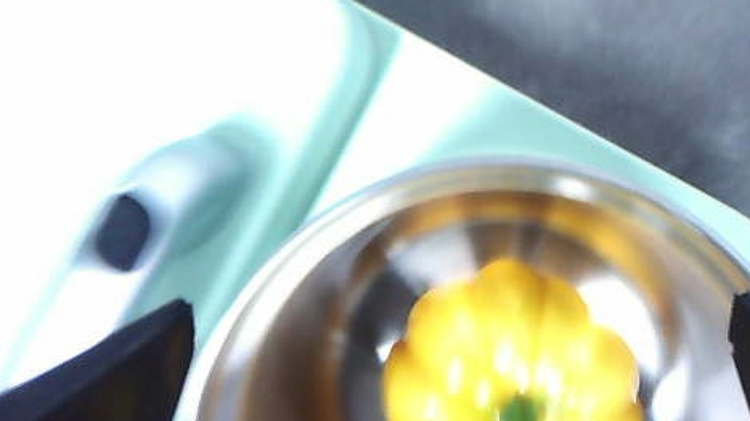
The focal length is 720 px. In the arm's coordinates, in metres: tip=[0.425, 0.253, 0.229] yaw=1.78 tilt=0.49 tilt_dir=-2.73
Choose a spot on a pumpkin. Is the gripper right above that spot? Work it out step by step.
Pumpkin: pixel (513, 396)
Going straight down, the gripper lands at: (492, 280)
Gap right in the image ≈ 0.007 m
Gap up in the image ≈ -0.031 m
Image right, in the arm's axes = (cos(yaw), sin(yaw)) = (cos(1.78), sin(1.78)) = (-0.208, 0.978)
Image up, in the arm's axes = (-sin(yaw), cos(yaw)) = (-0.978, -0.208)
Move = gap right · image right + gap up · image up = 0.007 · (-0.208, 0.978) + (-0.031) · (-0.978, -0.208) = (0.029, 0.013) m
Target = tip + move = (0.425, 0.253) + (0.029, 0.013) = (0.454, 0.266) m
Distance to move = √(0.029² + 0.013²) = 0.032 m
Lined up (within 0.02 m)? 0.032 ≥ 0.02, so no
